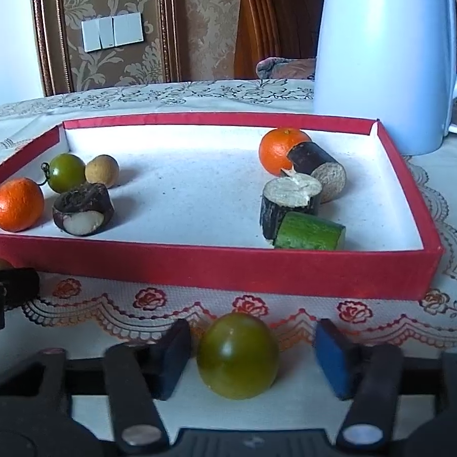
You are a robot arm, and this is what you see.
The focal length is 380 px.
The camera sees the green tomato at pixel (238, 356) at a depth of 12.0 cm.
The green tomato at pixel (238, 356) has a width of 2.9 cm.
